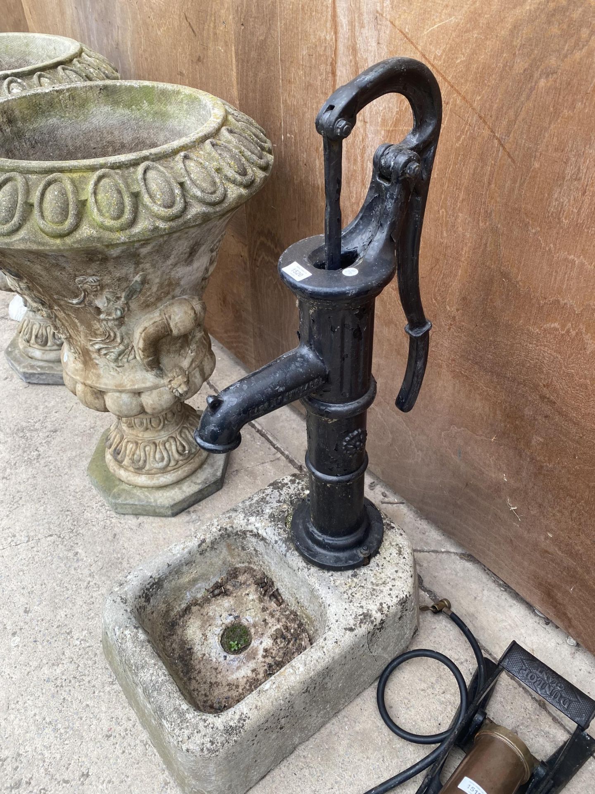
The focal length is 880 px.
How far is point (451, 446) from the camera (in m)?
1.419
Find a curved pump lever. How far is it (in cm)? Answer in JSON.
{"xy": [418, 187], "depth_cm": 101.7}
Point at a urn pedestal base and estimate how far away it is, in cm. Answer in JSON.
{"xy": [155, 496], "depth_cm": 159.0}
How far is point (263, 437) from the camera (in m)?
1.768
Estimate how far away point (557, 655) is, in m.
1.339
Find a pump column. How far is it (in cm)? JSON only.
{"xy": [339, 436], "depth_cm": 116.0}
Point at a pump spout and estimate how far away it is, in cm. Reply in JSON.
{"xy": [258, 398], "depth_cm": 102.0}
